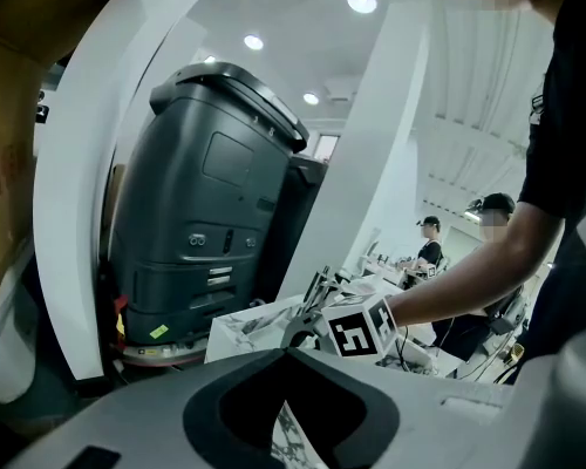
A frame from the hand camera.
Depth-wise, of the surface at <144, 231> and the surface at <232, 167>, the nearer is the surface at <144, 231>.
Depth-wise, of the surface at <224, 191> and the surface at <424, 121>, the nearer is the surface at <224, 191>.
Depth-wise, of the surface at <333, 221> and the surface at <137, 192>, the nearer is the surface at <137, 192>.
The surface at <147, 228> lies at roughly 39.9 cm from the camera.
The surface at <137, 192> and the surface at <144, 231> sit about 11.1 cm from each other.
